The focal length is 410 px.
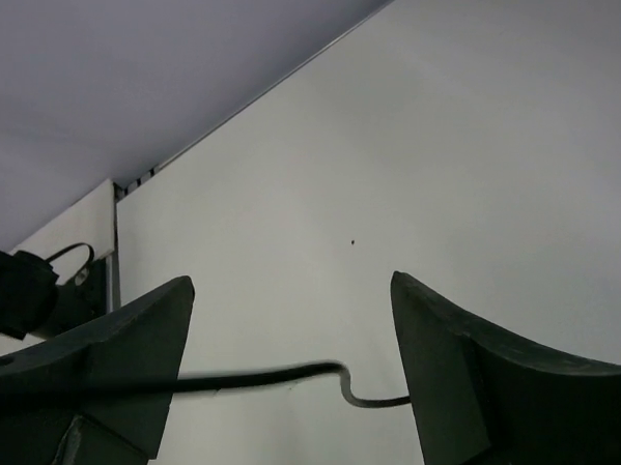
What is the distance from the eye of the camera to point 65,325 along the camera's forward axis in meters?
0.48

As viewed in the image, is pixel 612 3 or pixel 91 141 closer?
pixel 612 3

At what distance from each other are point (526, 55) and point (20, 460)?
514 millimetres

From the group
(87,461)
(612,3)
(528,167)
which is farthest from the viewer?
(612,3)

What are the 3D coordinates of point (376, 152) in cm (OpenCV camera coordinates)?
(7.4, -8.9, 45.9)

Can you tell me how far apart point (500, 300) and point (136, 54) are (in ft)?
1.94

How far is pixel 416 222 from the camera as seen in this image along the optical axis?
388 millimetres

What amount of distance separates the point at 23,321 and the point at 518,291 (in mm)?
482

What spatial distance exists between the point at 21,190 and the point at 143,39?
339mm

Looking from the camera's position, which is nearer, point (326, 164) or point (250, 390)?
point (250, 390)

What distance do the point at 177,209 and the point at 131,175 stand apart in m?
0.22

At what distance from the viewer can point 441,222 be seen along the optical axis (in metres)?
0.38

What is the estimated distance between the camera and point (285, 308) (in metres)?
0.41

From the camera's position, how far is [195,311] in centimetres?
45.9

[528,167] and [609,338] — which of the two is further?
[528,167]

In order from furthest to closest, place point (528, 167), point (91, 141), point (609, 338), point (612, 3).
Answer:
point (91, 141), point (612, 3), point (528, 167), point (609, 338)

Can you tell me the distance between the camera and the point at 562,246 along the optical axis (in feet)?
1.03

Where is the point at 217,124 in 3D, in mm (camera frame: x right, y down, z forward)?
(-160, -185, 701)

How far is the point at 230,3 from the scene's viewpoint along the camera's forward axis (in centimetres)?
59.6

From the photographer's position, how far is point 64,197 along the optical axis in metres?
0.72

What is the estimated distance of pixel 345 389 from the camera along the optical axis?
33.5 centimetres

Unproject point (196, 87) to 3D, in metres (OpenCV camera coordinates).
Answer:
(-0.186, -0.237, 0.663)

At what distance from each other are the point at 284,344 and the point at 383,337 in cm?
9.6
